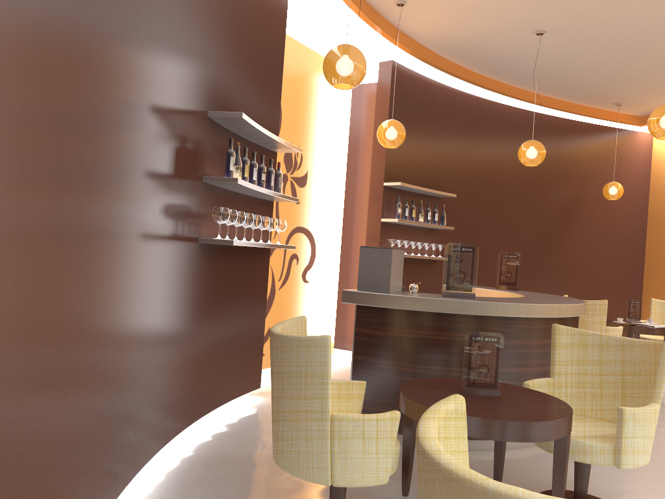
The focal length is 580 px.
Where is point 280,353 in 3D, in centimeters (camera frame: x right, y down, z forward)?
(-24, 47, 263)

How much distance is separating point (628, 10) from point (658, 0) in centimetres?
30

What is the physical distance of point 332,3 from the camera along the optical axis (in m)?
5.81

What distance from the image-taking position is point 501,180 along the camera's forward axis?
345 inches

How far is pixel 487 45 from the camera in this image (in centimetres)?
698

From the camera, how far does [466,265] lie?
4373mm

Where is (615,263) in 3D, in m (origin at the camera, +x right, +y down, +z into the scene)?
(4.79, 0.24, 9.73)

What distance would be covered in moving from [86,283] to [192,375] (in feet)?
6.56

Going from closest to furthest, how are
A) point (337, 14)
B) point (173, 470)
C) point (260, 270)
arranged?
point (173, 470)
point (260, 270)
point (337, 14)

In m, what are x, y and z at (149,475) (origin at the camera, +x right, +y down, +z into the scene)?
(-1.07, 1.32, 3.36)

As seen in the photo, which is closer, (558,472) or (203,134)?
(558,472)

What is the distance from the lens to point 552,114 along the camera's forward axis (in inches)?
370

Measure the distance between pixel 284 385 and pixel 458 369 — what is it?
1.93 m

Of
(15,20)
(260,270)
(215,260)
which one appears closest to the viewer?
(15,20)

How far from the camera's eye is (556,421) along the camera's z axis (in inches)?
105

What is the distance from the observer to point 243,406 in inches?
195

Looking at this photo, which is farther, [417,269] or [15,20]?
[417,269]

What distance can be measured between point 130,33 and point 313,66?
474 cm

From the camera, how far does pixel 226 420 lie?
4514 millimetres

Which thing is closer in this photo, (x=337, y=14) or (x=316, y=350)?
(x=316, y=350)

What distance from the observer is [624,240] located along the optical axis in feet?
32.1

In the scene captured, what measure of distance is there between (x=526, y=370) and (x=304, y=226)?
11.4 ft

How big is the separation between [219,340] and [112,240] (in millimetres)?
2114
